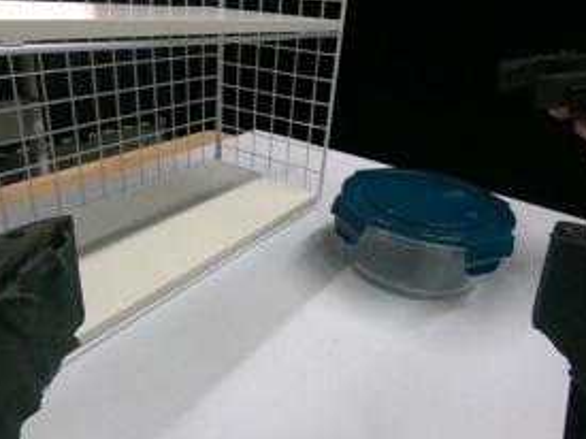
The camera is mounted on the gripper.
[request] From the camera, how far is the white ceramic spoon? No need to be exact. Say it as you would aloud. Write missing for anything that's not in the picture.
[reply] missing
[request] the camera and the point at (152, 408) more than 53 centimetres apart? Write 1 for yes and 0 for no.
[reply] 0
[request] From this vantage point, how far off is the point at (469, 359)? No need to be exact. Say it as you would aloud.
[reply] Thirty-three centimetres
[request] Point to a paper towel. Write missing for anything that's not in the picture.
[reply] missing
